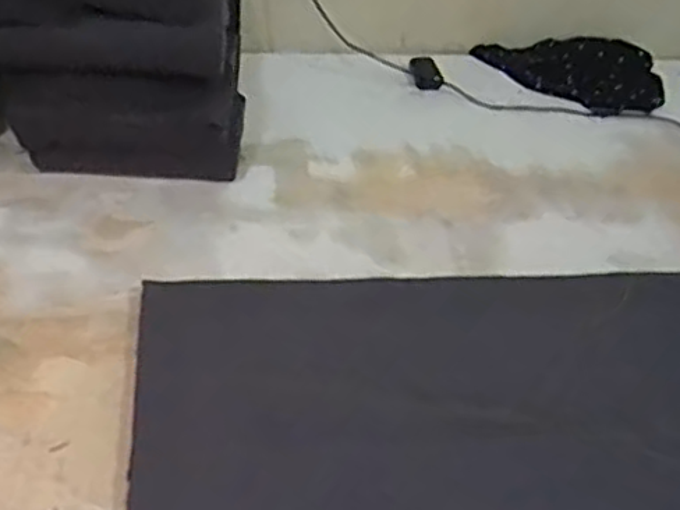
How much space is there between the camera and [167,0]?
3.366 feet

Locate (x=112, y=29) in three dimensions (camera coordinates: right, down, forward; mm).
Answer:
(-290, -286, 1052)

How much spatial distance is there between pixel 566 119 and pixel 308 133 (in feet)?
1.599

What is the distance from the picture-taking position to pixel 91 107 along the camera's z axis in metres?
1.110

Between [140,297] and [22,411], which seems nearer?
[22,411]

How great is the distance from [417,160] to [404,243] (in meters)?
0.235

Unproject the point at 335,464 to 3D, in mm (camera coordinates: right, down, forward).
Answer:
(-5, 215, 848)

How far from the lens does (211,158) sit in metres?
1.169

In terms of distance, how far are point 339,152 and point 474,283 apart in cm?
63.4

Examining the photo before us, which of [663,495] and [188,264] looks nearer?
[663,495]

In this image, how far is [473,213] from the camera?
1165 mm

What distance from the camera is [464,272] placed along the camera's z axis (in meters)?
1.061

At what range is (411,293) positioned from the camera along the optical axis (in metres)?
1.008

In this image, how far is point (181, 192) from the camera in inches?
46.53

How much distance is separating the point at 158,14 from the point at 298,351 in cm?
46.6

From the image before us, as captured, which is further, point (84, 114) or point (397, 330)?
point (84, 114)

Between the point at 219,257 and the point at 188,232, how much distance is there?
0.054m

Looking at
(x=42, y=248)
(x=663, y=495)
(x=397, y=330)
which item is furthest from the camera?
(x=42, y=248)

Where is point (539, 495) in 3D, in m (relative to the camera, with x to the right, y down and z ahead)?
(0.205, 0.246, 0.844)

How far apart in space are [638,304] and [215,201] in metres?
0.591

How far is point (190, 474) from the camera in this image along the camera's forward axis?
84.3cm

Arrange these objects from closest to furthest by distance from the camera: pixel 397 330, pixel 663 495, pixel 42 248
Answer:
pixel 663 495 < pixel 397 330 < pixel 42 248

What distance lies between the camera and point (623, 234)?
3.843 ft
